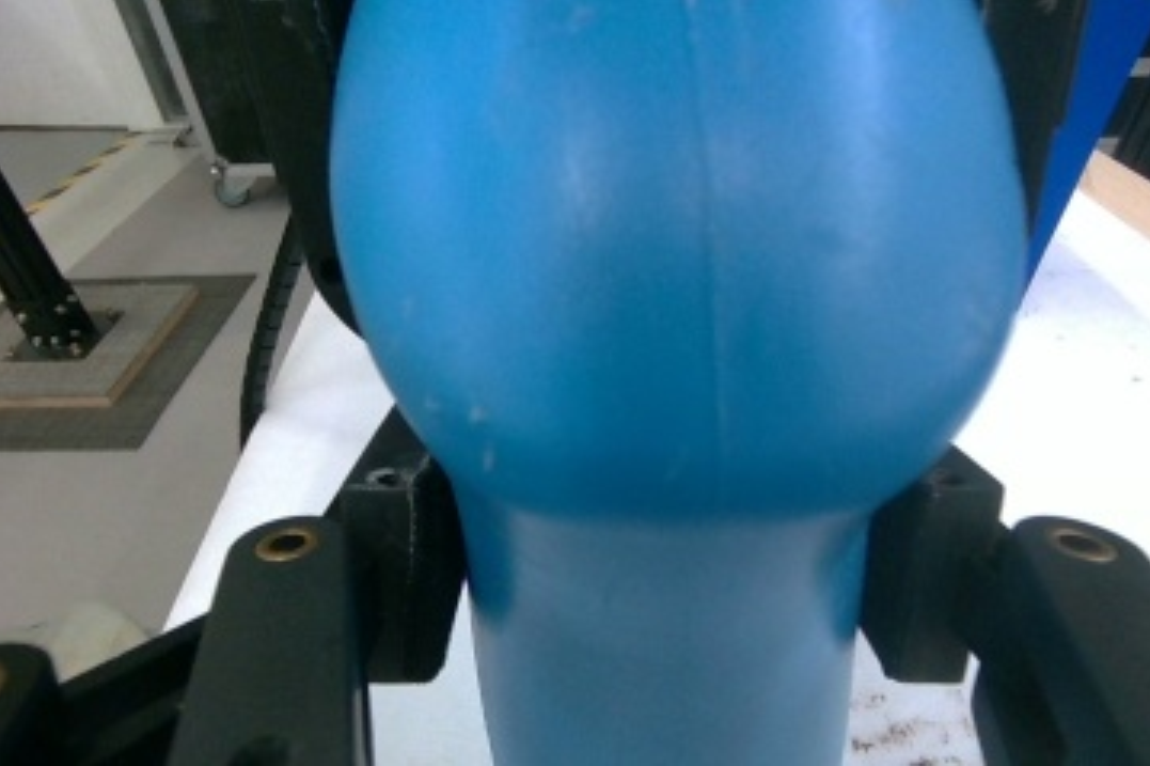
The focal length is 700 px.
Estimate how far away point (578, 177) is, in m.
0.047
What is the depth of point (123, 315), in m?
1.606
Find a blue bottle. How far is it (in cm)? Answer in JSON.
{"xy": [680, 193], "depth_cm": 4.7}
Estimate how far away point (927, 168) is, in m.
0.049
